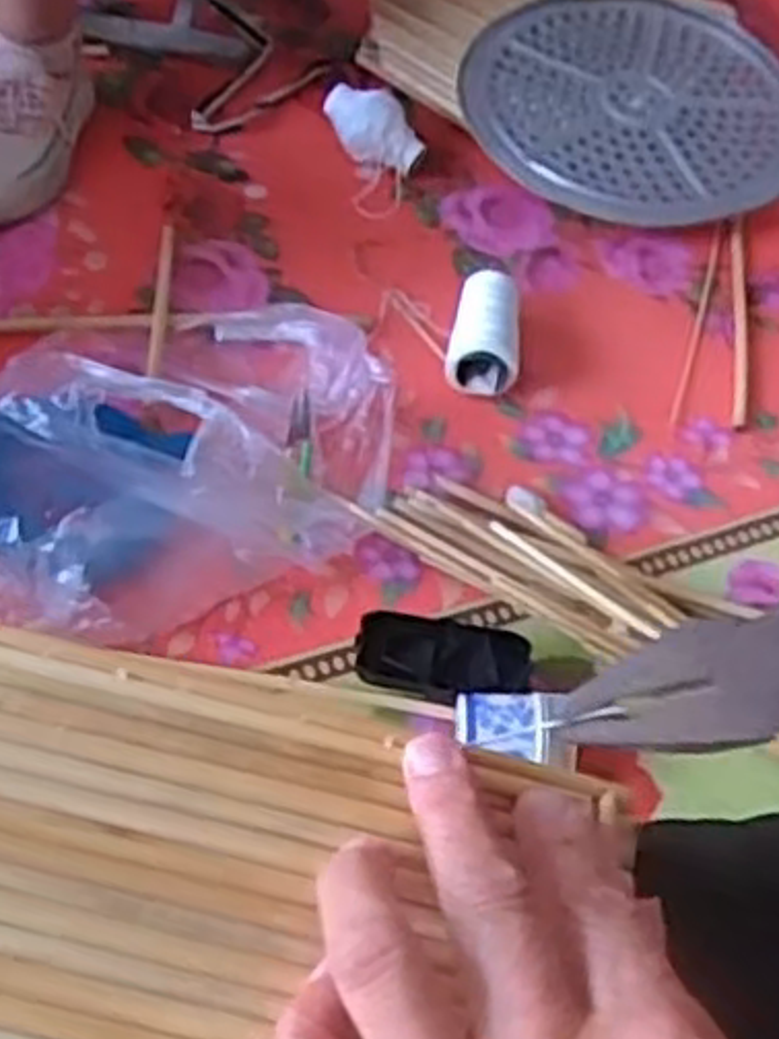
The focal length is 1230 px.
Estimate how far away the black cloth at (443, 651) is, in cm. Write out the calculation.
Edges: (354, 649), (533, 670)
True size ≈ 11.4 cm
Size in pixels = √((533 − 354)² + (670 − 649)²) = 180 px
Depth = focal length × true size ÷ size in pixels = 1230 × 11.4 ÷ 180 = 77.9 cm
